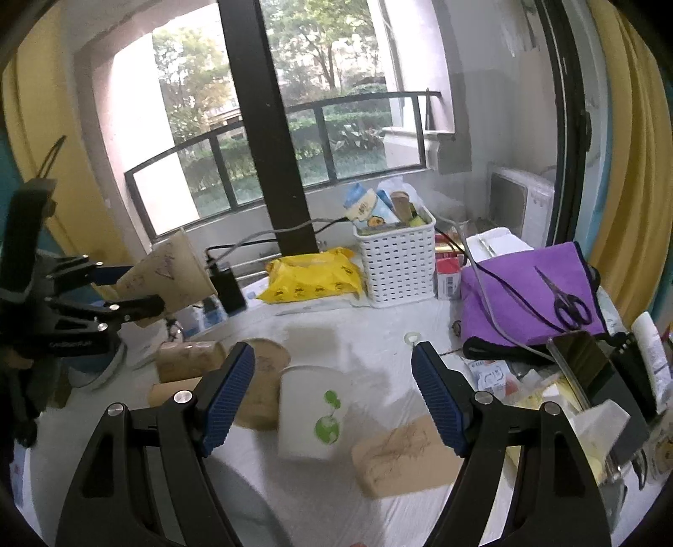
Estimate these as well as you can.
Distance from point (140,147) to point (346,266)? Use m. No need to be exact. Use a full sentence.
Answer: The actual distance between point (346,266) and point (140,147) is close to 1.98 meters.
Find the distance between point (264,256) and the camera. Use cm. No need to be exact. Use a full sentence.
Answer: Point (264,256) is at a depth of 177 centimeters.
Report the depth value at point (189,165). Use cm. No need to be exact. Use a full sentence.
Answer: Looking through the camera, point (189,165) is about 154 centimeters away.
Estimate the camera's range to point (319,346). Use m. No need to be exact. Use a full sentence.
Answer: Looking through the camera, point (319,346) is about 0.32 meters away.
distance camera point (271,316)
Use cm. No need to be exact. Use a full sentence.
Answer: The camera is separated from point (271,316) by 37 centimeters.
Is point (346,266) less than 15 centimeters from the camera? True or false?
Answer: False
